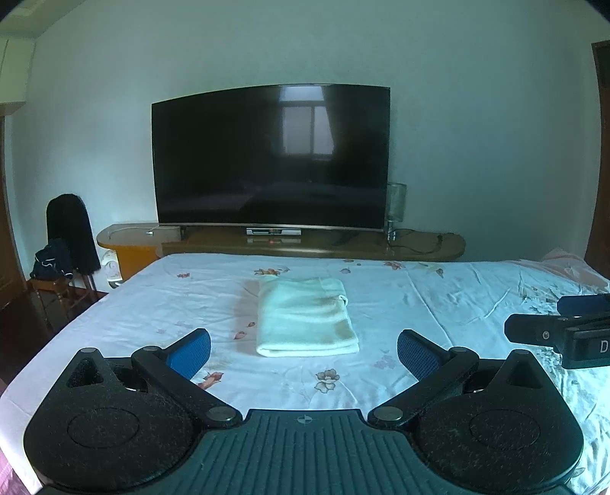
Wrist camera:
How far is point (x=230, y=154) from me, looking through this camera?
around 4.1 ft
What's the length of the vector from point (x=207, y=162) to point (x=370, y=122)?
around 2.6 ft
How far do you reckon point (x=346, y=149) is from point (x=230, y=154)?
around 1.7 ft
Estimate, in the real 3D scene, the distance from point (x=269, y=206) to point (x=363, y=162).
around 1.6 ft
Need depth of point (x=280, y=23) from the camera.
around 3.8 ft
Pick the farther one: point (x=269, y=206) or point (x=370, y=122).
point (x=269, y=206)
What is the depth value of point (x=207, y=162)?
around 4.1 ft
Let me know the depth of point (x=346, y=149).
around 3.9 ft
